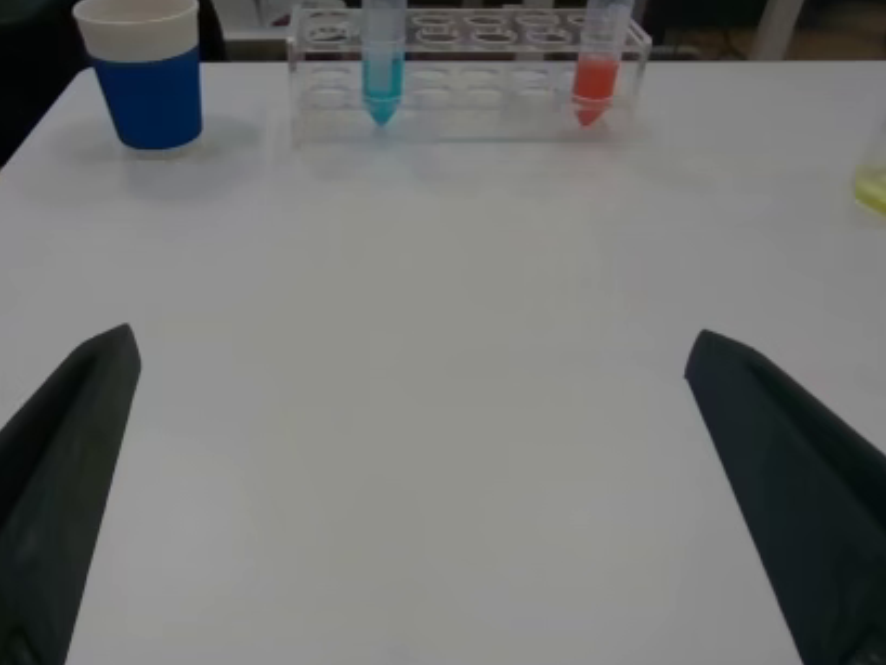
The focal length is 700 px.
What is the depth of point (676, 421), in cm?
30.5
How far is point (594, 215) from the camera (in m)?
0.428
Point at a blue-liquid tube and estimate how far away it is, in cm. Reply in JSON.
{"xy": [378, 79], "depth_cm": 47.0}
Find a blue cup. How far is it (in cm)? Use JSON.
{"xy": [137, 24], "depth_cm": 41.2}
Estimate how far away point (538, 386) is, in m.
0.321
